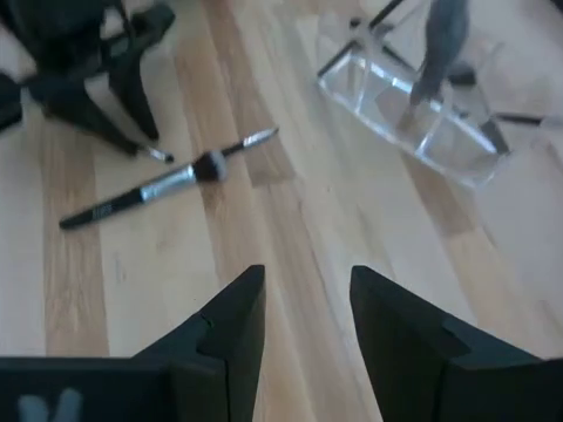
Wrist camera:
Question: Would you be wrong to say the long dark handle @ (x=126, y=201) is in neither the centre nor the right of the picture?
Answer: No

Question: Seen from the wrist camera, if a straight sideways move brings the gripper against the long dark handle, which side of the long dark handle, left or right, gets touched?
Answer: Right

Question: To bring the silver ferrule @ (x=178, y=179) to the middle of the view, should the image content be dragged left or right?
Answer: Right

